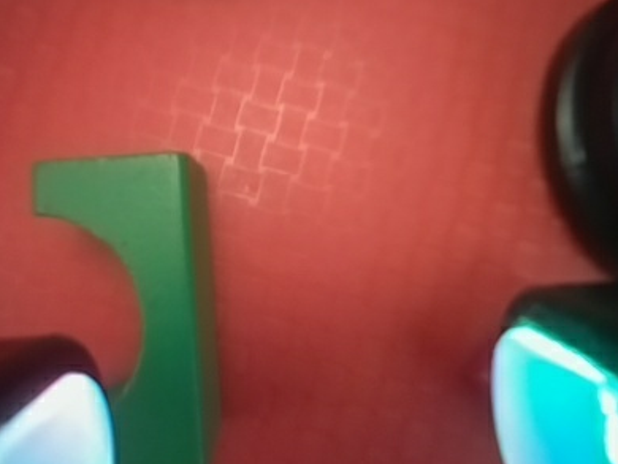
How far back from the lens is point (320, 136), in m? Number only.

0.129

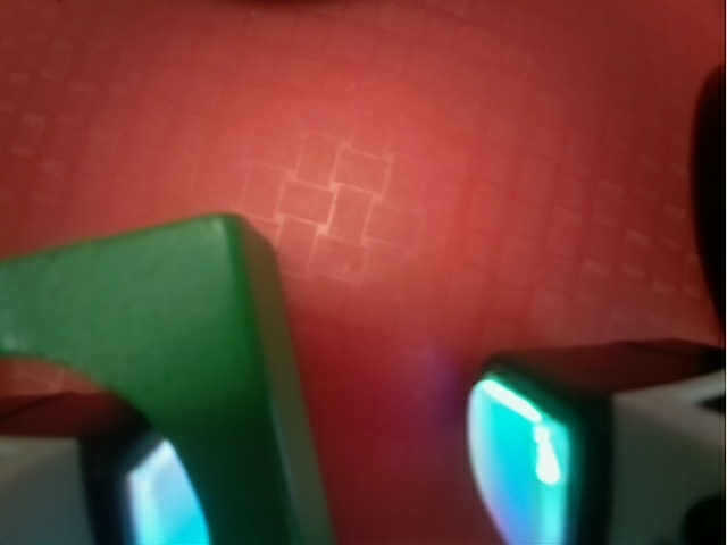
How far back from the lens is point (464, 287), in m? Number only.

0.070

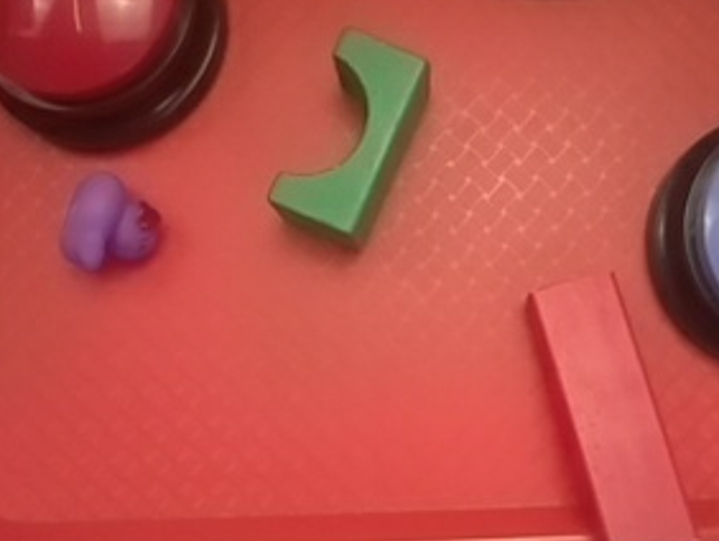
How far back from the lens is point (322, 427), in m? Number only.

0.284

